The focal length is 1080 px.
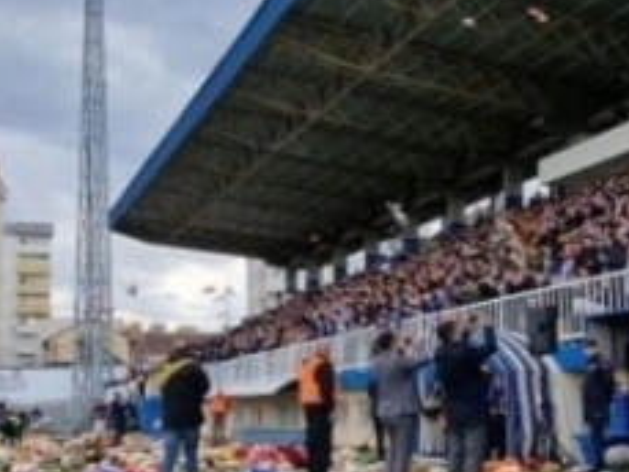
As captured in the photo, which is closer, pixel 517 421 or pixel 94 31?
pixel 517 421

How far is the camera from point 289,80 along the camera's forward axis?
32267 mm

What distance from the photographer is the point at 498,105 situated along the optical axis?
104 ft

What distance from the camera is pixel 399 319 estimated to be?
81.8ft

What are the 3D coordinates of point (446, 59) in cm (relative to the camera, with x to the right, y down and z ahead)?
(363, -476, 2971)

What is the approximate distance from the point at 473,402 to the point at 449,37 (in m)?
19.0

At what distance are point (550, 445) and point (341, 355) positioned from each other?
34.1ft

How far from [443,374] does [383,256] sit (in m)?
31.9

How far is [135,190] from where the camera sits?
46421 mm

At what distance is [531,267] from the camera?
22279 millimetres

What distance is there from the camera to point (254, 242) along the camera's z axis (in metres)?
55.5

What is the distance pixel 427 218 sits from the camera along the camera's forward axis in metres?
43.1

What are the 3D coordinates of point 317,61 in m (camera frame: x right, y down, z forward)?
(0.14, -4.73, 30.25)

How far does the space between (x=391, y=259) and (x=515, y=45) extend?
42.2ft

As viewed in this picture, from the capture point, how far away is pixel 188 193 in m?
46.3

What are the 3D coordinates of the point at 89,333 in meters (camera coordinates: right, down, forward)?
(-7.96, 3.53, 38.97)

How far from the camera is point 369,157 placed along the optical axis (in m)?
39.4

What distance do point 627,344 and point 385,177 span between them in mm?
27845

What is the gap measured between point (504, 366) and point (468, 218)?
22.8 meters
